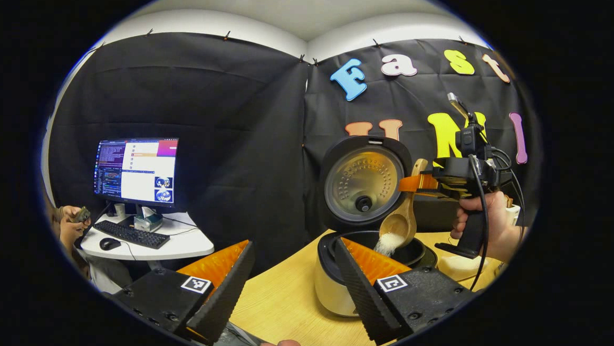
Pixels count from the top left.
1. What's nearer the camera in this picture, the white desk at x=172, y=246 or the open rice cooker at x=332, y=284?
open rice cooker
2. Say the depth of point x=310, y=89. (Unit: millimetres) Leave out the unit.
1026
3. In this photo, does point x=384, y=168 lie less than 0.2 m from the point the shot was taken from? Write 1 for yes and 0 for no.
0
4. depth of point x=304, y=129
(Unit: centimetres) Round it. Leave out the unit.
101
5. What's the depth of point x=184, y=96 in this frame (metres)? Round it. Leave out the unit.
0.54
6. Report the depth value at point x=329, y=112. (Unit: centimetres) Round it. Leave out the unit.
95
